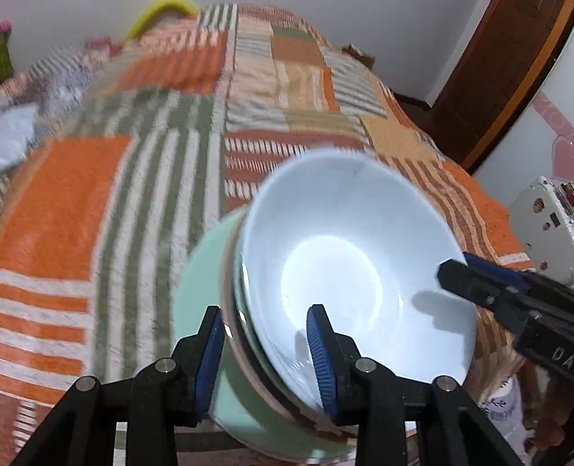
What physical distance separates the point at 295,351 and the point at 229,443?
2.94 inches

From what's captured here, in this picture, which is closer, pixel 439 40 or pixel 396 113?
pixel 396 113

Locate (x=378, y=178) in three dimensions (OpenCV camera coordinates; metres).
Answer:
(0.056, -0.034, 0.160)

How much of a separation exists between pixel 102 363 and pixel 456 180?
1.497ft

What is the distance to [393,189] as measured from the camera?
16.3cm

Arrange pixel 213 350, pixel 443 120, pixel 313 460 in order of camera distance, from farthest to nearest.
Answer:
1. pixel 443 120
2. pixel 313 460
3. pixel 213 350

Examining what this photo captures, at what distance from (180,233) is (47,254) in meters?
0.122

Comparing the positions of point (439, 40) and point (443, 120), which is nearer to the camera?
point (439, 40)

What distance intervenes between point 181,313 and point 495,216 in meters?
0.399

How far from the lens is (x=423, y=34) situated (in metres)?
1.482

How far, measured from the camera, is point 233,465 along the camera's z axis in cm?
11.5

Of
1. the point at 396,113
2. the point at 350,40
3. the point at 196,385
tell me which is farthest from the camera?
the point at 350,40

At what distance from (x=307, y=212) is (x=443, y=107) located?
8.116ft

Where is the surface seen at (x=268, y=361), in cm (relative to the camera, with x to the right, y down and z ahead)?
(-0.6, 4.4, 8.7)

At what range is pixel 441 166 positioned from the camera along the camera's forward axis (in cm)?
37.0

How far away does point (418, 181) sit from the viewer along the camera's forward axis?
1.112 ft

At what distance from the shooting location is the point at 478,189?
34.2 cm

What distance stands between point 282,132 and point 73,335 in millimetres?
298

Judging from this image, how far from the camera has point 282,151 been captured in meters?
0.293

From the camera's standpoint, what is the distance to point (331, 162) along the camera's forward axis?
14.6cm

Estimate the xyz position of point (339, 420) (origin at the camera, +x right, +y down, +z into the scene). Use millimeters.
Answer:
(16, 52, 62)

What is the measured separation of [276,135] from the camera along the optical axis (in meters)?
0.311

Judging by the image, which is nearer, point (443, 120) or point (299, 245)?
point (299, 245)
